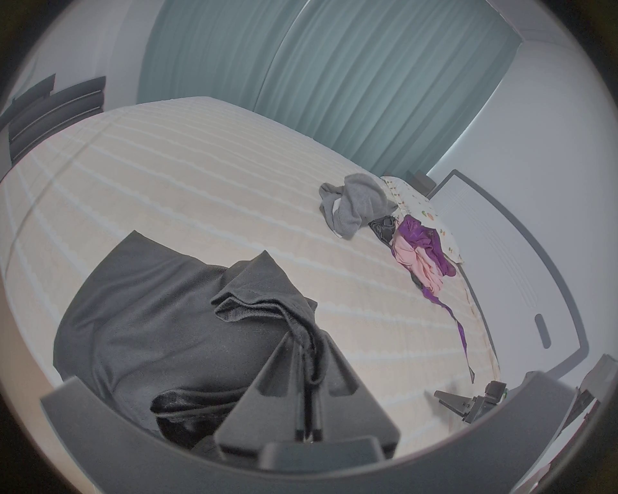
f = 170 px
Input: Which sits further from the lens, point 169,153 or point 356,159?
Output: point 356,159
Input: Is point 232,163 or is point 215,122 the farther one from the camera?
Output: point 215,122
Input: What's the distance to point 318,280 from the camera position, in centimetres? Number only.
Output: 28.4
Input: Can you see whether point 214,305 or point 264,184 is farther from the camera?
Output: point 264,184
Input: Let me check the distance from point 215,122 to point 264,184. (in centimetres) Number only.
Output: 49.8
